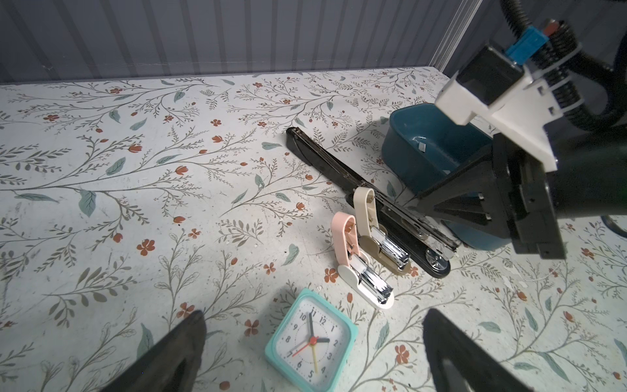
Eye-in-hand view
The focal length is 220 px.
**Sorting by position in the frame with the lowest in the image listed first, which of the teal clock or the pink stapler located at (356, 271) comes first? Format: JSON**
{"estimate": "the teal clock"}

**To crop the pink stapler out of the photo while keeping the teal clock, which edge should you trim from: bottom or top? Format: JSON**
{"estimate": "top"}

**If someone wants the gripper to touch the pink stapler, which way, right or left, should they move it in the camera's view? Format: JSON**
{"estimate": "right"}

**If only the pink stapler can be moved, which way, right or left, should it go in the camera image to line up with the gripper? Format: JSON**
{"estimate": "left"}

